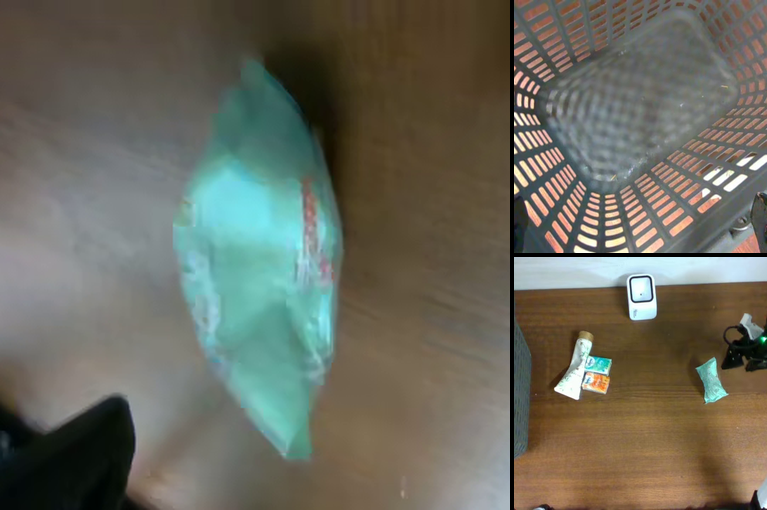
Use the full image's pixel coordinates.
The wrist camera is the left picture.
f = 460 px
Input: is the spot at x=440, y=27 closer than 0.3 m to the camera
Reply YES or NO.
Output: YES
Input: Find the distance between the packet near x=262, y=284 and the camera. I need it in m.
Output: 0.140 m
Input: I need to know which of the spot at x=310, y=277 and the spot at x=211, y=391 is farther from the camera.
Output: the spot at x=211, y=391
